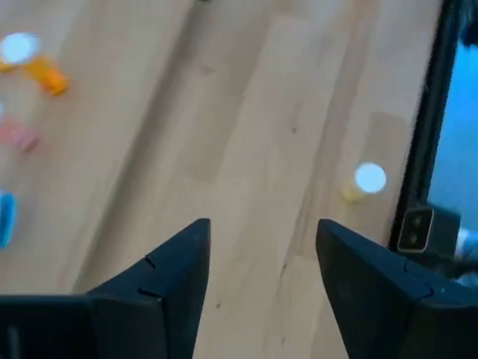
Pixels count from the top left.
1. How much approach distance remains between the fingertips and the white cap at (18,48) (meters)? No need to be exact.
~0.19 meters
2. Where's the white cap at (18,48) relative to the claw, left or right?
left
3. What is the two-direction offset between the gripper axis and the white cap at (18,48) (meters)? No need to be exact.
left: 0.19 meters, then up: 0.07 meters
